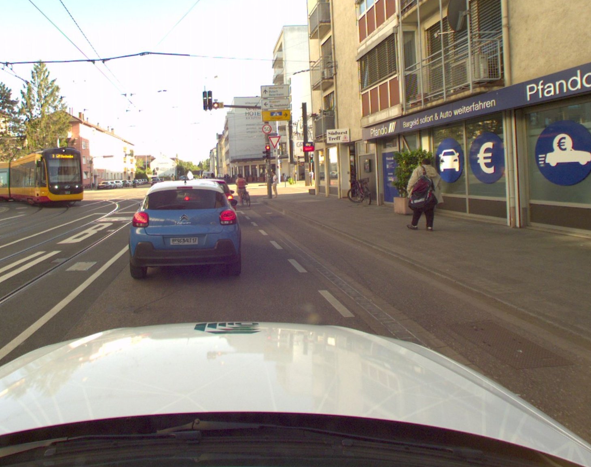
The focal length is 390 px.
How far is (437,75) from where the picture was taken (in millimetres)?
10249

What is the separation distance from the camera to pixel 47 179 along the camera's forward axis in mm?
19866

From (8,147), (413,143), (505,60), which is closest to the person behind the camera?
(505,60)

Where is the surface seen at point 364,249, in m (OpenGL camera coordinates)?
(1.26, -0.26, -8.20)

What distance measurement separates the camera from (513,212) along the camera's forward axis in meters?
9.29

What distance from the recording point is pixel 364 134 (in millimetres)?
15071

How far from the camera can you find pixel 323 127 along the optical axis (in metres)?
19.3

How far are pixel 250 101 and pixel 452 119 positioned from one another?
65950 millimetres

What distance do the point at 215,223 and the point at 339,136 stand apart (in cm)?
1329

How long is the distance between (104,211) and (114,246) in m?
10.1

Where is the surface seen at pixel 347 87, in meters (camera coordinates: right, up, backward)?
(2.25, 6.48, -17.55)

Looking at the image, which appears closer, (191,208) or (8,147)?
(191,208)

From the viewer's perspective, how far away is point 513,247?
24.0 feet

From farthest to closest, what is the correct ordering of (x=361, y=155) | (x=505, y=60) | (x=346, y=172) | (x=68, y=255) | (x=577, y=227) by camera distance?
(x=346, y=172)
(x=361, y=155)
(x=505, y=60)
(x=577, y=227)
(x=68, y=255)

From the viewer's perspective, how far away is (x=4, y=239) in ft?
30.7

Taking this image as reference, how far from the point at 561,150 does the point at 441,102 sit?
290 cm

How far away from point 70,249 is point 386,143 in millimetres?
11620

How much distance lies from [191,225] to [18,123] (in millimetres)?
61757

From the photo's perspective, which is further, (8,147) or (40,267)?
(8,147)

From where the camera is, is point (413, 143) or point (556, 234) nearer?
point (556, 234)

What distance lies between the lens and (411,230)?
9.41m

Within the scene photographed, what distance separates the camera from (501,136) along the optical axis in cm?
946

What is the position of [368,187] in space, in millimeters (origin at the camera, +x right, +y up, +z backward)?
(2770, 1865, -16425)
